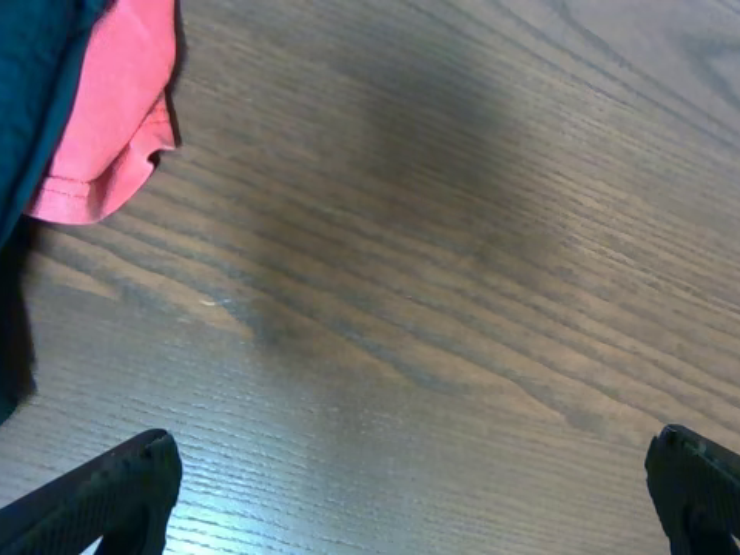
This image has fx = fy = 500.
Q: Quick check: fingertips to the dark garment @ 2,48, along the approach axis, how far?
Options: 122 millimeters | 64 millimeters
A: 122 millimeters
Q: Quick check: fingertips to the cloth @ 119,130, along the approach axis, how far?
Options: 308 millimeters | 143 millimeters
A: 143 millimeters
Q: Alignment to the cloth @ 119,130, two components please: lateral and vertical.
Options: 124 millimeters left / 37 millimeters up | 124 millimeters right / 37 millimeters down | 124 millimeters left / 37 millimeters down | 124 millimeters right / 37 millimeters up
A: 124 millimeters left / 37 millimeters up
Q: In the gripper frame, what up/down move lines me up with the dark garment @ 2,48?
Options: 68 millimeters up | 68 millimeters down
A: 68 millimeters up
